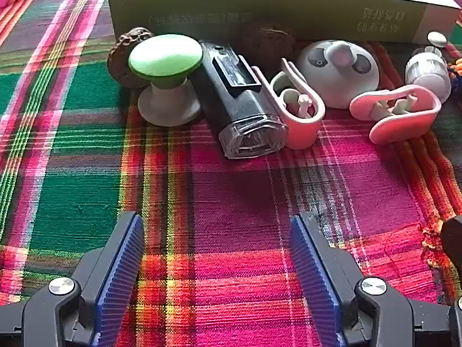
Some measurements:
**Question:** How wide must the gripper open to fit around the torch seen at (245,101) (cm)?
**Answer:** around 3 cm

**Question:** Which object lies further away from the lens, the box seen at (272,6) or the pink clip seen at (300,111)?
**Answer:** the box

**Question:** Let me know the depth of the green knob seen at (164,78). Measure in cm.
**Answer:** around 14 cm

